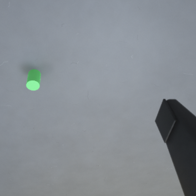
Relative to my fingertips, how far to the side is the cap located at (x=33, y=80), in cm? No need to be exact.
left by 3cm
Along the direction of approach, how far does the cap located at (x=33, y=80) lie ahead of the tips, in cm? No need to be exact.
12cm
